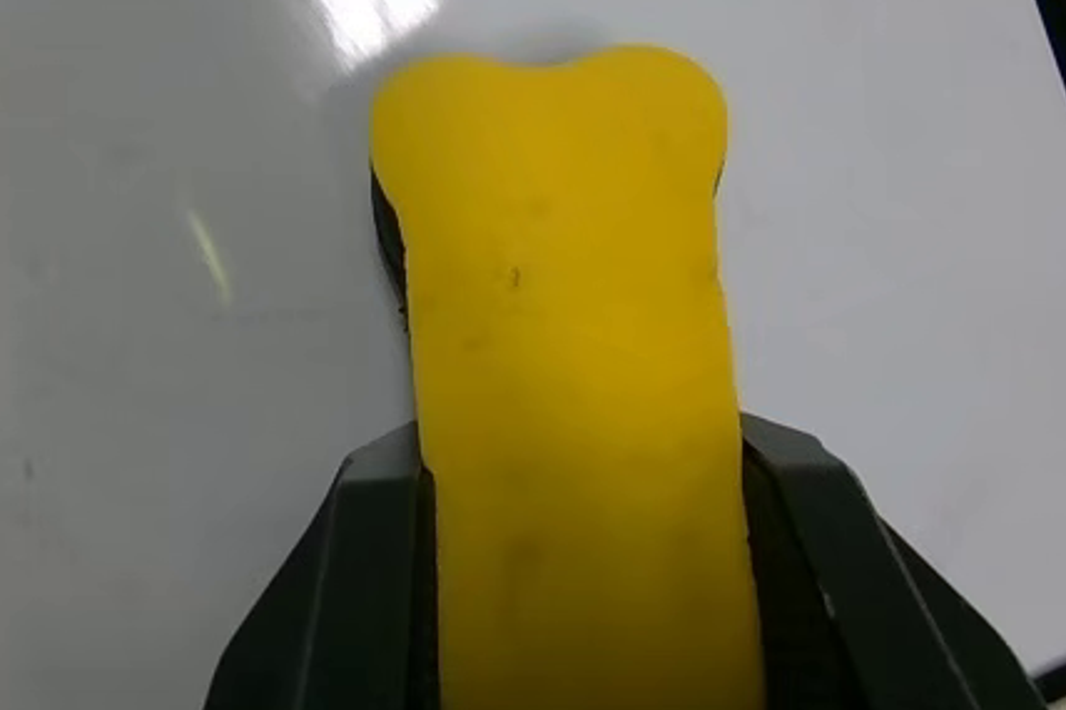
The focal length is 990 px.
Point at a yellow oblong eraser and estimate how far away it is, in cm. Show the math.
Pixel: (551, 190)
Endpoints: (419, 422), (734, 402)
Apparent span = √((734 − 419)² + (422 − 402)²) = 316 px
True span ≈ 2.7 cm
Depth = focal length × true span ÷ apparent span = 990 × 2.7 ÷ 316 = 8.5 cm
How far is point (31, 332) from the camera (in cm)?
10.8
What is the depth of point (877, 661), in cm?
6.4
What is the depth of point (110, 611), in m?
0.109
